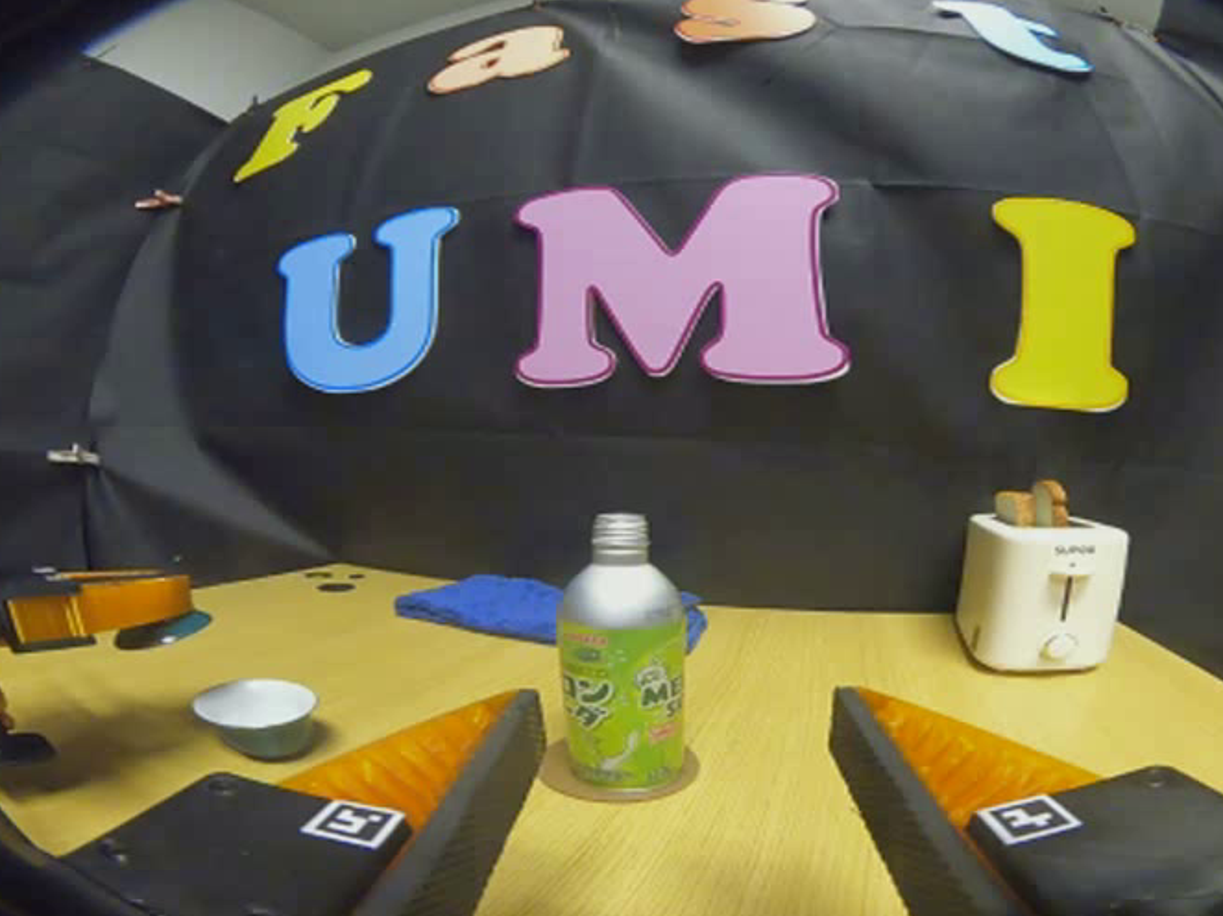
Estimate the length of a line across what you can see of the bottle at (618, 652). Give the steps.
True size ≈ 7.3 cm
Edges: (558, 652), (686, 652)
Size in the image = 686 - 558 = 128 px
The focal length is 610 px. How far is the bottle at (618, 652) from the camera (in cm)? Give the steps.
Depth = focal length · true size / size in the image = 610 · 7.3 / 128 = 34.8 cm
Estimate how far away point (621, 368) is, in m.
0.76
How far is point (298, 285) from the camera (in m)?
0.83
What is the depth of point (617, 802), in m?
0.32
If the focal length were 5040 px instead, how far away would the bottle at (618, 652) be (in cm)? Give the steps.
Depth = focal length · true size / size in the image = 5040 · 7.3 / 128 = 287.4 cm
